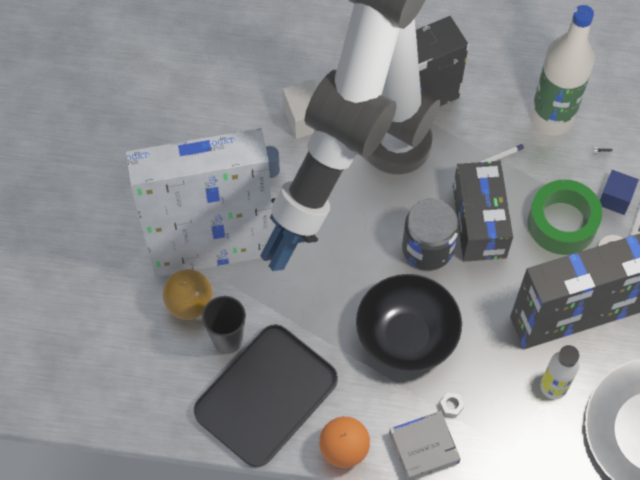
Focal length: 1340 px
- Estimate, in the real 3D scene, the distance from the box seen at (203, 200) to the surface at (500, 450). Measure in m. Round it. Format: JSON
- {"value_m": 0.6}
- Distance from camera to the box seen at (203, 200): does it exceed 1 m? Format: JSON
- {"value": true}
- Check: the surface at (214, 231) nearer than 1.2 m to camera? Format: JSON
- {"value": false}
- need distance the nut seen at (452, 398) to the surface at (214, 231)
Measure in m. Round it. Format: JSON
- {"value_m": 0.4}
